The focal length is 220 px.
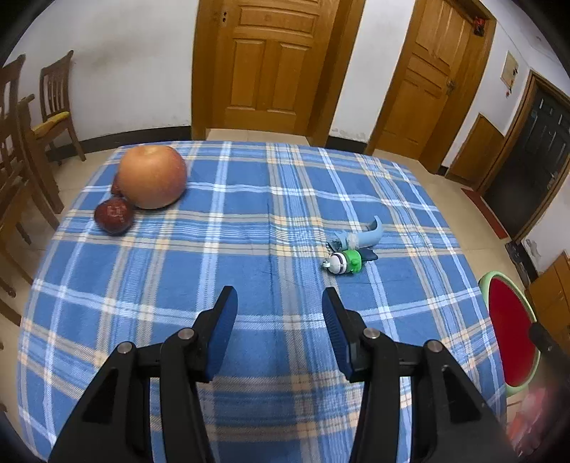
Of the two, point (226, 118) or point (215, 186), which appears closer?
point (215, 186)

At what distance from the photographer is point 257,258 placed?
0.186 m

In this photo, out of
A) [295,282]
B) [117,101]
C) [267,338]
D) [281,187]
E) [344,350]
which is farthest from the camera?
[117,101]

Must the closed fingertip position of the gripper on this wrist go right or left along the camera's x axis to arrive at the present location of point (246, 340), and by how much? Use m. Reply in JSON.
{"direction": "left", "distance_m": 0.025}

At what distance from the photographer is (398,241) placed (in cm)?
22.8

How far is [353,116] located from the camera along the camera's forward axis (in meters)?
1.353

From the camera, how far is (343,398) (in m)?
0.119

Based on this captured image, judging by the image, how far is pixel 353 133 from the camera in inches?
57.71

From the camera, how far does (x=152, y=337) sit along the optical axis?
0.125 m

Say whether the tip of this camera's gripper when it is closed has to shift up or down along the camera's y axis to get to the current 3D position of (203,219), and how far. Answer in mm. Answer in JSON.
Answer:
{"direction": "up", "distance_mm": 51}

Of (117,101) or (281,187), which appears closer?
(281,187)

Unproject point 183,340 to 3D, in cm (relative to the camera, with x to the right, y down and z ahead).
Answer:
(-3.7, 3.9, 6.9)

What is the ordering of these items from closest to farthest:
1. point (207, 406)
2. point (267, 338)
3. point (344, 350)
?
point (344, 350), point (207, 406), point (267, 338)

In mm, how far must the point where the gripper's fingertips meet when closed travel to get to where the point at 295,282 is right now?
47

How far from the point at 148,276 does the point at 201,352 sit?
0.119 metres

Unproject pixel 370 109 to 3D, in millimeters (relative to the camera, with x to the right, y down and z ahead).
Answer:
(639, -915, 1302)

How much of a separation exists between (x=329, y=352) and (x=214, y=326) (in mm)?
99

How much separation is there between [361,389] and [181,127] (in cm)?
159.8

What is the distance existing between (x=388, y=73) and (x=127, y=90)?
1.760m

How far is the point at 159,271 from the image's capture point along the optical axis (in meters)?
0.160

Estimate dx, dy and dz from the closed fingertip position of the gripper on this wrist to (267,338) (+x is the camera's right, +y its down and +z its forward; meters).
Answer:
(-0.010, 0.038, 0.012)

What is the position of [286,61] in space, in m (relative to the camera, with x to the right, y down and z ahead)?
(0.029, -1.211, 1.170)

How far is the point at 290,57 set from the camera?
1145 millimetres

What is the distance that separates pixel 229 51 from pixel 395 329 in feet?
5.491

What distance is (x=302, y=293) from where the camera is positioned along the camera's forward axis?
0.559 feet

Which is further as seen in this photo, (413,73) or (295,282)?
(413,73)

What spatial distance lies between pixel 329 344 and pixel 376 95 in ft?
5.380
